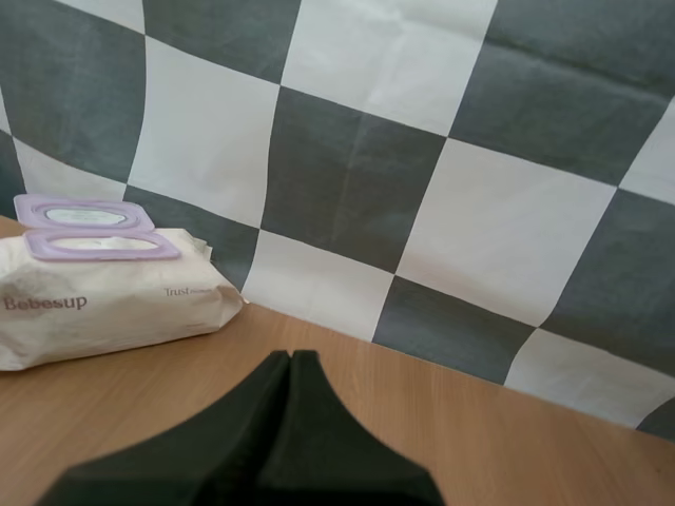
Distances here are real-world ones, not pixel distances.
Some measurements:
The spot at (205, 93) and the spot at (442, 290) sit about 30.7 cm from each other.
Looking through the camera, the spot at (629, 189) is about 35.0 cm away.
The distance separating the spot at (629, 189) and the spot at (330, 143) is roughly 26.5 cm.
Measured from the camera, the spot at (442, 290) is 42.6 cm away.
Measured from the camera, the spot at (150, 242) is 36.6 cm away.
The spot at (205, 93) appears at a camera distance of 39.1 cm.
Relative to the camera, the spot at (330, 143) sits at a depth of 38.3 cm.
